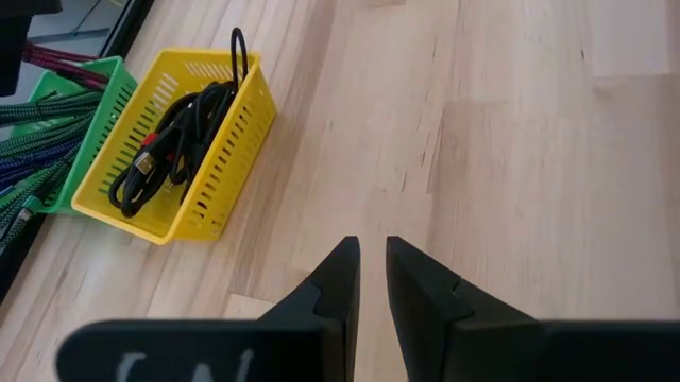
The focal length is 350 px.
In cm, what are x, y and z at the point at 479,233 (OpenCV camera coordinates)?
(8.5, 2.5, 21.2)

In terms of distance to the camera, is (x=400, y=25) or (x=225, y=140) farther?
(x=400, y=25)

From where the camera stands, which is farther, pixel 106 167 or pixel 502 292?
pixel 106 167

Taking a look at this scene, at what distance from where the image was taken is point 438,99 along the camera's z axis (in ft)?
0.843

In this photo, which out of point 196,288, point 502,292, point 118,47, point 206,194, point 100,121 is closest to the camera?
point 502,292

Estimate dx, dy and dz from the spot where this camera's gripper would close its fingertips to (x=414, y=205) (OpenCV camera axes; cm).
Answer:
(3.9, -1.2, 12.3)

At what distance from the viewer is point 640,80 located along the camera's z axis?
0.708 ft

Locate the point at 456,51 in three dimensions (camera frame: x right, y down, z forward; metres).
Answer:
(0.089, -0.112, 0.268)

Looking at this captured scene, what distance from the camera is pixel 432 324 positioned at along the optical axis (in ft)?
0.215

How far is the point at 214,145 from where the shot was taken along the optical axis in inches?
9.14

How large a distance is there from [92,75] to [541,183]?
0.389m

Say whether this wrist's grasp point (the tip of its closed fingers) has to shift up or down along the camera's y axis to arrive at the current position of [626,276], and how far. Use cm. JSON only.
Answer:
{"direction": "down", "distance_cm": 2.5}

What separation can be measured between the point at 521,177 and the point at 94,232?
368 mm

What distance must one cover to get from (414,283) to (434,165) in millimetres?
176

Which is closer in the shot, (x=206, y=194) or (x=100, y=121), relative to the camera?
(x=206, y=194)

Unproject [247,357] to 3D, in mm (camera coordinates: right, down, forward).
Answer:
(-10, 17, 35)

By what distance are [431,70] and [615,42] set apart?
12.1cm

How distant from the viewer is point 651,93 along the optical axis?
0.211 m

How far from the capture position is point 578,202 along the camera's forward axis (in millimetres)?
201

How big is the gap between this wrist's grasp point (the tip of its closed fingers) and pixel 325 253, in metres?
0.135

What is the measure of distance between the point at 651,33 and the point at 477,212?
16.6cm

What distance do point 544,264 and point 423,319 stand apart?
159 millimetres

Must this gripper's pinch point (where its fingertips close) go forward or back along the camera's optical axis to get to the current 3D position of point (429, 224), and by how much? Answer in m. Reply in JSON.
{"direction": "forward", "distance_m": 0.115}

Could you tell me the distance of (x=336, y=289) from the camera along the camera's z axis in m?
0.071

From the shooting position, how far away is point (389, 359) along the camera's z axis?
0.665ft

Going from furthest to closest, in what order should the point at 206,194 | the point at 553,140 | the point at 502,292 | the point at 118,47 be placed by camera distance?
the point at 118,47 → the point at 206,194 → the point at 553,140 → the point at 502,292

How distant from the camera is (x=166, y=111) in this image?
0.295 metres
